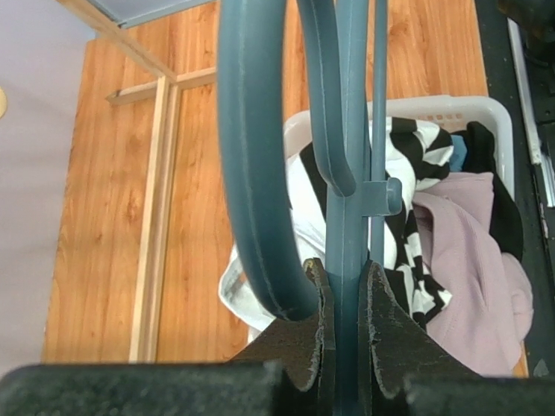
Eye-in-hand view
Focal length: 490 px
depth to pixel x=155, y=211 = 75.0 cm
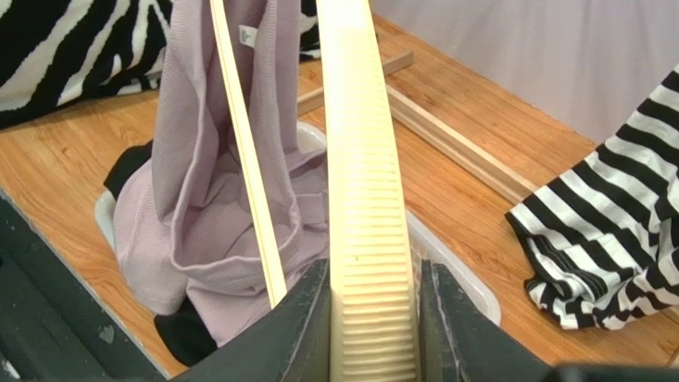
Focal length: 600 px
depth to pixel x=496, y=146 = 89.5 cm
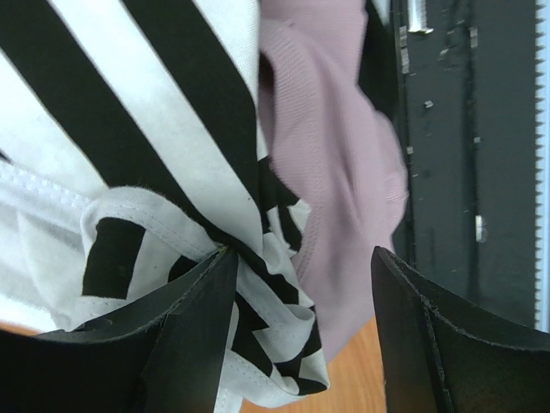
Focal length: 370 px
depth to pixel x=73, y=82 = 13.8 cm
